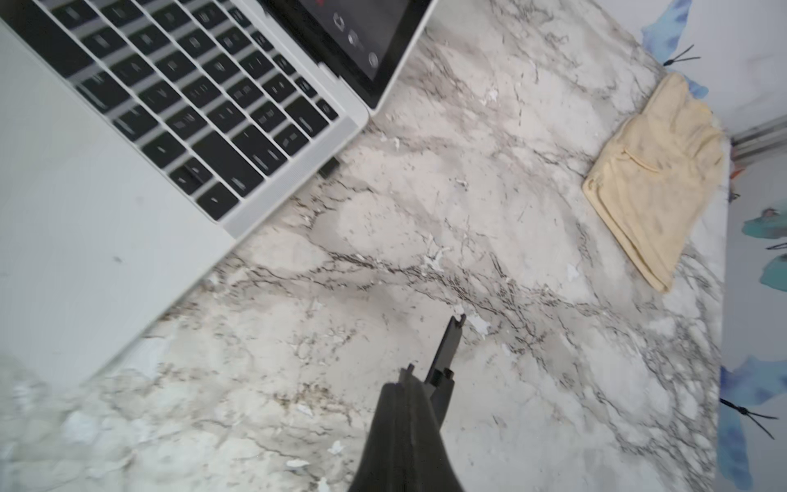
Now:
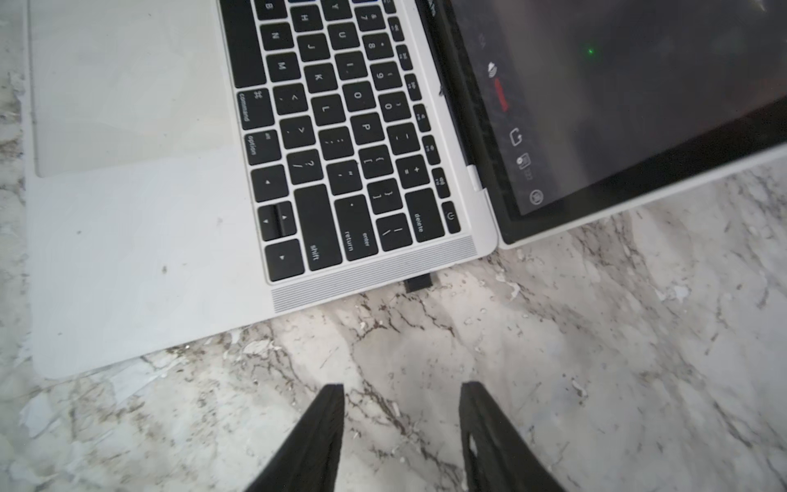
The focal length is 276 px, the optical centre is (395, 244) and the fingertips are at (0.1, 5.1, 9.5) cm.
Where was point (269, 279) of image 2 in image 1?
[214, 220]
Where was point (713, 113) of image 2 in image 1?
out of view
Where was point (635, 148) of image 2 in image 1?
out of view
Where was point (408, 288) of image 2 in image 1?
[325, 176]
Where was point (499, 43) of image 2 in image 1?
out of view
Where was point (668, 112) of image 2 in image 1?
out of view
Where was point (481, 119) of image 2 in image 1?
[311, 26]
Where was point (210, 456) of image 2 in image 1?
[249, 361]
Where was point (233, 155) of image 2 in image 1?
[111, 139]
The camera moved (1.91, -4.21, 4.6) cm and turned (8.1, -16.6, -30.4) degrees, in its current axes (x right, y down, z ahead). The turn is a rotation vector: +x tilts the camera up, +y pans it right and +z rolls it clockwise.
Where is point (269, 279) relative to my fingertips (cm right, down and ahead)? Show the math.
In image 1: (214, 220)
Lens distortion: small
Corrected for the turn = (214, 220) rotated by (-8.1, 16.6, 30.4) degrees = (333, 201)
Parallax in y = 201 − 279 = -78 px
Pixels from centre = 201 − 244 = -43 px
Depth = (focal length × move down − pixels from centre × move ahead) ÷ parallax = (276 × (-4.21) − (-43) × 4.6) ÷ (-78) = (-1161.96 − (-197.8)) ÷ (-78) = -964.16 ÷ (-78) = 12.4 cm
Right of the camera = (x − centre x) × depth ÷ focal length = (269 − 395) × 12.4 ÷ 276 = -5.7 cm
Down from the camera = (y − centre y) × depth ÷ focal length = (279 − 244) × 12.4 ÷ 276 = 1.6 cm
Offset = (right, down, depth) − fingertips = (-5.7, 1.6, 12.4) − (0.1, 5.1, 9.5) = (-5.8, -3.5, 2.9) cm
Between the fingers? no
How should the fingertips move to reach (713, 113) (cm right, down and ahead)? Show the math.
In image 1: out of view, so can't triangulate
Estimated depth ≈ 7.7 cm
Right of the camera ≈ 8.9 cm
Down from the camera ≈ -3.4 cm
Offset = (right, down, depth) − fingertips = (8.9, -3.4, 7.7) − (0.1, 5.1, 9.5) = (8.8, -8.5, -1.8) cm
Between the fingers? no
